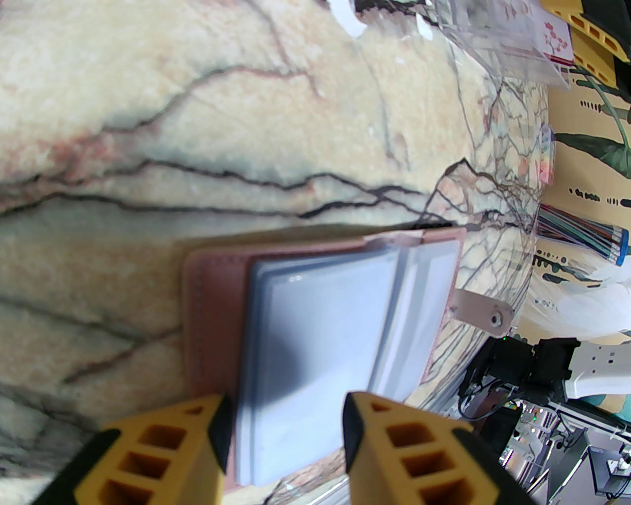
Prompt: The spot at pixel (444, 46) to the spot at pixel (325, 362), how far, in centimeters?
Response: 15.4

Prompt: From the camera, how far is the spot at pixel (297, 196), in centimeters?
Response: 9.2

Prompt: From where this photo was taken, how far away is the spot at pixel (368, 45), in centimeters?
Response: 9.4

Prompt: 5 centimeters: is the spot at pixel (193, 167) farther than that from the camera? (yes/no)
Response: Yes.

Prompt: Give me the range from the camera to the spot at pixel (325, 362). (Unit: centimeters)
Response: 10.2

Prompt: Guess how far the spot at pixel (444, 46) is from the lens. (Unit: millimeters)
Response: 126

